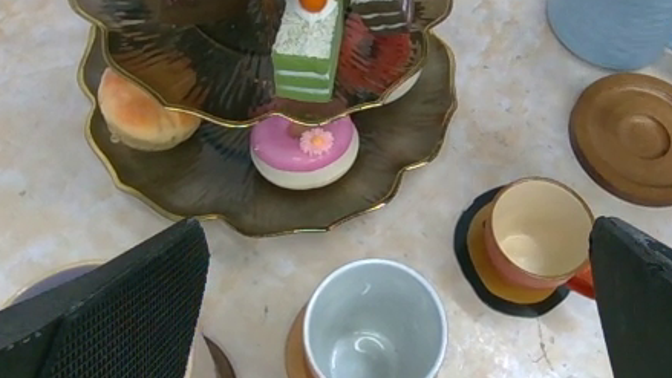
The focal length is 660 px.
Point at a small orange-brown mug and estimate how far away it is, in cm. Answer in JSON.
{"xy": [542, 218], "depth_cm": 39.2}
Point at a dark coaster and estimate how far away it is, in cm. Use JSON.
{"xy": [519, 309], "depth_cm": 41.9}
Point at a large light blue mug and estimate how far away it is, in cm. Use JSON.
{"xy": [614, 6], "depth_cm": 47.4}
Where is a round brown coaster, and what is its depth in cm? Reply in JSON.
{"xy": [642, 133], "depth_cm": 49.0}
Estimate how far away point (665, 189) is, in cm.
46.6
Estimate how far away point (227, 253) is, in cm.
41.8
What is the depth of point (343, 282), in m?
0.328
